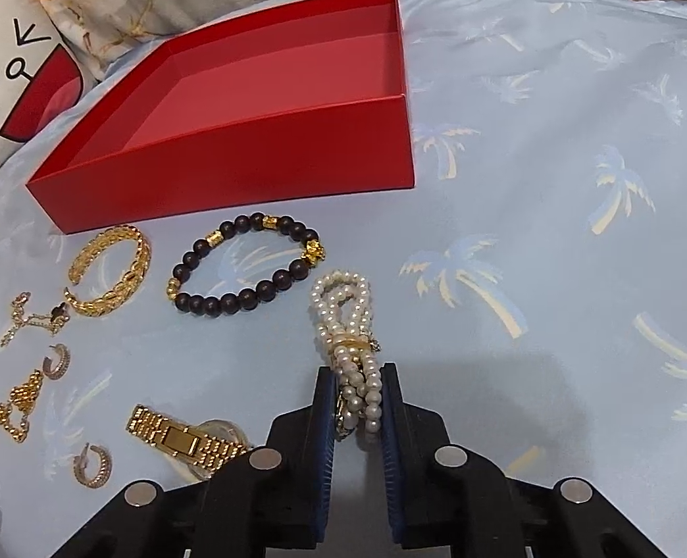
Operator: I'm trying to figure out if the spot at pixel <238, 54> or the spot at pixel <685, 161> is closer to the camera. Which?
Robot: Looks like the spot at pixel <685, 161>.
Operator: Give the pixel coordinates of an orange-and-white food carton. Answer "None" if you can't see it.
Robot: None
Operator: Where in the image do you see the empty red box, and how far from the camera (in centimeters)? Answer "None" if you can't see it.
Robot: <251, 154>, 18.1 cm
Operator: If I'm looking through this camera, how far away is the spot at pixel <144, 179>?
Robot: That's 19.6 cm.
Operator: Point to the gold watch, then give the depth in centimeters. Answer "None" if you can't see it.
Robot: <185, 440>, 12.3 cm
